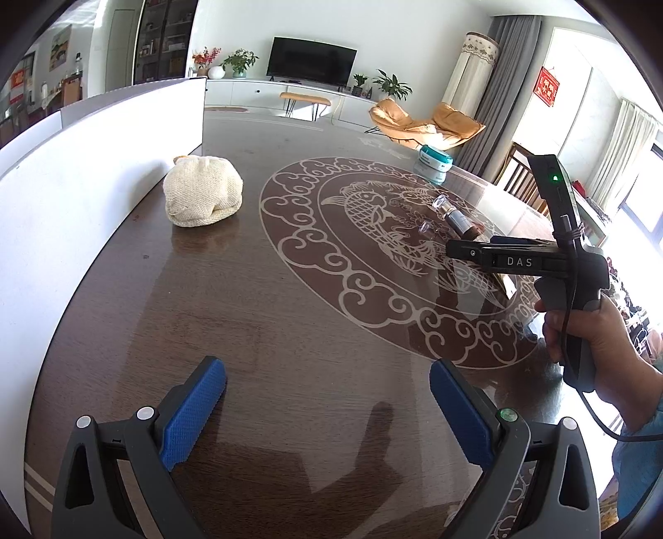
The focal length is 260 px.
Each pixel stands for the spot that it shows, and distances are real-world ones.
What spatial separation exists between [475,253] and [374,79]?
115.84 inches

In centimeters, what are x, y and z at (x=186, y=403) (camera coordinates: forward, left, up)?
(7.4, 4.9, -4.1)

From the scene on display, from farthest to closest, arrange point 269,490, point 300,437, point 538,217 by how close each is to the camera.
point 538,217 → point 300,437 → point 269,490

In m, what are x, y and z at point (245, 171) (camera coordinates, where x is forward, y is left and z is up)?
(0.255, 0.089, 0.131)

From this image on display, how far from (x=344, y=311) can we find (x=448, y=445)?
0.346 feet

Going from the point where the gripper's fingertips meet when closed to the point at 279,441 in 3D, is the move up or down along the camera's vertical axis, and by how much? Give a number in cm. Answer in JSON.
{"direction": "down", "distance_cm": 3.6}

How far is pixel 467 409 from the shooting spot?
7.4 cm

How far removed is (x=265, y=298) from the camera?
152mm

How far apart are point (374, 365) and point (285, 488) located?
8.3 cm

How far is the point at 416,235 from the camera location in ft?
0.800

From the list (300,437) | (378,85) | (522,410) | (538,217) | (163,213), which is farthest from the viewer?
(378,85)

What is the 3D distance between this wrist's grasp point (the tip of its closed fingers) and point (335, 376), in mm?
13

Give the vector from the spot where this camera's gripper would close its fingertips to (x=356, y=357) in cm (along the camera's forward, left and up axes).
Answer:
(1.0, -1.8, -0.5)

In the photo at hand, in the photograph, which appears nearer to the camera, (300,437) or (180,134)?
(300,437)

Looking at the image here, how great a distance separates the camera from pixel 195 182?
15.8cm

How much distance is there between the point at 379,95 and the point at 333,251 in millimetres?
2964

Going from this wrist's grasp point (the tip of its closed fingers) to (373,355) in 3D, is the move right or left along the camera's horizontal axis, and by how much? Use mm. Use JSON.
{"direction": "right", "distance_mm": 29}

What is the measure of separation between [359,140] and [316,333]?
1.433ft

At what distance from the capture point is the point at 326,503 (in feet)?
0.279

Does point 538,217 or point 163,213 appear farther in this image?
point 538,217

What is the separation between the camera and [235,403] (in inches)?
4.27

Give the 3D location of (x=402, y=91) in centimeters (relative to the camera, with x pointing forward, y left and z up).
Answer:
(209.1, -84.5, 215.2)

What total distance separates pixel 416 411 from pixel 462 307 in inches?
4.11

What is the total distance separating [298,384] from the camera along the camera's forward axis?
0.123m

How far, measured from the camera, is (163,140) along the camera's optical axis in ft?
0.625

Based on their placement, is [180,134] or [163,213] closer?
[163,213]

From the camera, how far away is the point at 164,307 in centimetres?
13.0
